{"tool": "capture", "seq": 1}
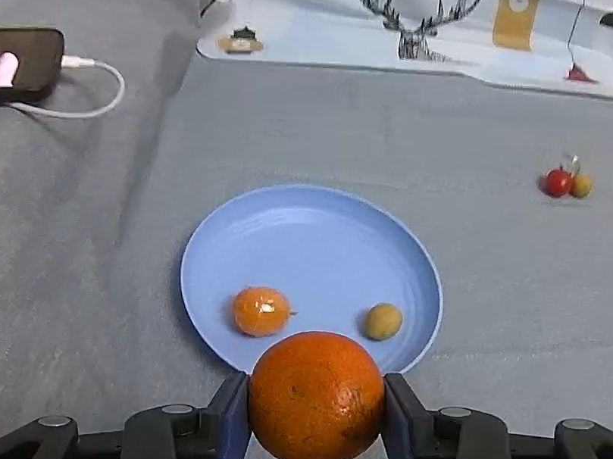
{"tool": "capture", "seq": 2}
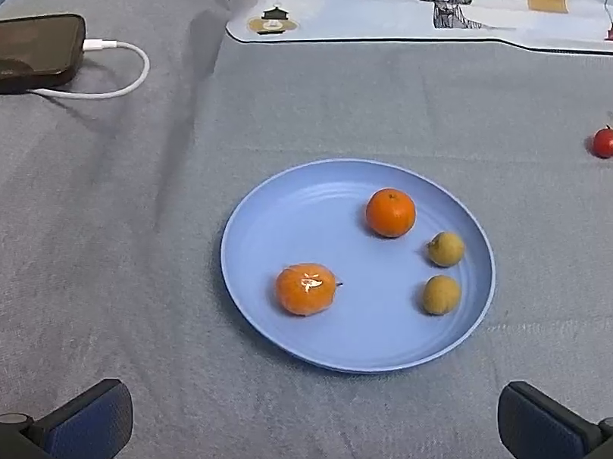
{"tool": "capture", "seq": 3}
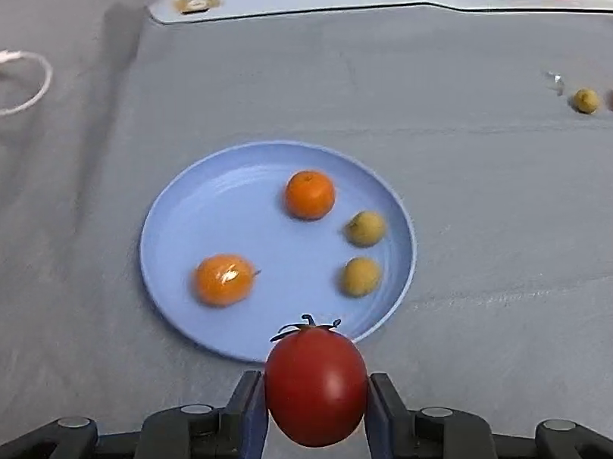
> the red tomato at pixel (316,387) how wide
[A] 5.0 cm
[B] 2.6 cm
B
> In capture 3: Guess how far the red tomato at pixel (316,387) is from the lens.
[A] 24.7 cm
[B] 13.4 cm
B
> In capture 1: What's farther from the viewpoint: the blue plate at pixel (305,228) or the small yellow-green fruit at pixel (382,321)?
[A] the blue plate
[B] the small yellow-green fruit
A
